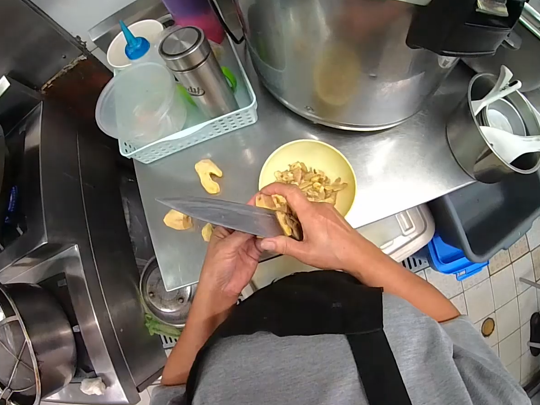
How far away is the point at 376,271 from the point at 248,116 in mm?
328

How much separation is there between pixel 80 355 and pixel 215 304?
0.52 meters

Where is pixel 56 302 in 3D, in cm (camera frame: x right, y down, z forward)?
(-53.7, 23.6, 51.9)

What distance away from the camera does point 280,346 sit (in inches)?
9.00

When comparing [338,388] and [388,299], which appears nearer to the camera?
[338,388]

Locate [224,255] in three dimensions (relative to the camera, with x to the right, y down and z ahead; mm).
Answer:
(-54, 63, 326)

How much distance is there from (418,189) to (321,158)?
190 millimetres

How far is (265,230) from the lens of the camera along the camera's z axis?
319 mm

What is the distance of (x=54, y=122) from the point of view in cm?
58.1

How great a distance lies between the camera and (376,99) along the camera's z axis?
1.415 ft

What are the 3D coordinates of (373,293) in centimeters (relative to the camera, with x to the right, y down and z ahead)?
(10.4, 8.6, 25.3)

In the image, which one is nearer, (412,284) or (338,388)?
(338,388)

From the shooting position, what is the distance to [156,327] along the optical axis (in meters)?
0.72

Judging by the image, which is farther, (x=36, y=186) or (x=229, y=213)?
(x=36, y=186)

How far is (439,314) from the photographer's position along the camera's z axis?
0.965 feet

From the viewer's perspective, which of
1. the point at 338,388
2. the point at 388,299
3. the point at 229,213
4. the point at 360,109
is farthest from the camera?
the point at 360,109

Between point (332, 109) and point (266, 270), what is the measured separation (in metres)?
0.38

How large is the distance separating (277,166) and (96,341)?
1.909ft

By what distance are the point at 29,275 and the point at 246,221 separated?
0.69 m

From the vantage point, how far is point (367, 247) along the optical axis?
1.066 feet

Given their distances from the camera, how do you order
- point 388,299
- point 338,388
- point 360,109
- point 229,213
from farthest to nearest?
point 360,109
point 229,213
point 388,299
point 338,388

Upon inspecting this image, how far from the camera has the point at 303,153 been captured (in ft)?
1.58

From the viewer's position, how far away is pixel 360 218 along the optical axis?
0.48 m
